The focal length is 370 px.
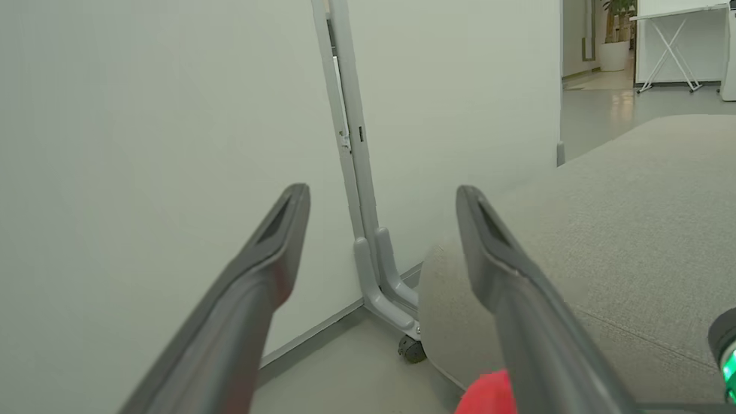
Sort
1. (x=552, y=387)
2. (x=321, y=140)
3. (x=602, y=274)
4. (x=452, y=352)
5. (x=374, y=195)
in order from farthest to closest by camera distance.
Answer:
(x=374, y=195), (x=321, y=140), (x=452, y=352), (x=602, y=274), (x=552, y=387)

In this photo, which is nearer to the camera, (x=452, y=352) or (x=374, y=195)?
(x=452, y=352)

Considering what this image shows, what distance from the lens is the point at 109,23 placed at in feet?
1.678

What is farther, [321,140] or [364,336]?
[364,336]

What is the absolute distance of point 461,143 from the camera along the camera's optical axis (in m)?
1.046

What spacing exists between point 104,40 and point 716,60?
12.885ft

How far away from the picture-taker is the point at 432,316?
2.049 feet

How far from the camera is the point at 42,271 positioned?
21.09 inches

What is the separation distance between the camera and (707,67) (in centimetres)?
275.4

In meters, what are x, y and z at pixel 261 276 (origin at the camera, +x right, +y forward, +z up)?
(-0.022, 0.079, -0.015)

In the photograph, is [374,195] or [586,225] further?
[374,195]

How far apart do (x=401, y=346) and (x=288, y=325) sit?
0.249m

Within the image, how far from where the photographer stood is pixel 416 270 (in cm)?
104.1

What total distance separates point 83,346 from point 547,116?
1.423 metres

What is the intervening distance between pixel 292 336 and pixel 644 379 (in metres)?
0.652

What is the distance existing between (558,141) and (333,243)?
1.008 metres

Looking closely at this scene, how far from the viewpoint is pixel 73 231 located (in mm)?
549

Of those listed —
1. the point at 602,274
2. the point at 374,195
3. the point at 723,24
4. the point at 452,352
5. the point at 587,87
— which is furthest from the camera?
the point at 587,87

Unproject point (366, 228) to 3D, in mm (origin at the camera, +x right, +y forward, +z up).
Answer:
(-2, 901, -52)

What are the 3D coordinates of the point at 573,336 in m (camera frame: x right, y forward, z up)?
(0.035, 0.064, -0.022)

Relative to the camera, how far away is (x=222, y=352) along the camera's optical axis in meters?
0.065

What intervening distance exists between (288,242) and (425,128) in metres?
0.903

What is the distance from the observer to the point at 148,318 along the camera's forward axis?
64.4 centimetres
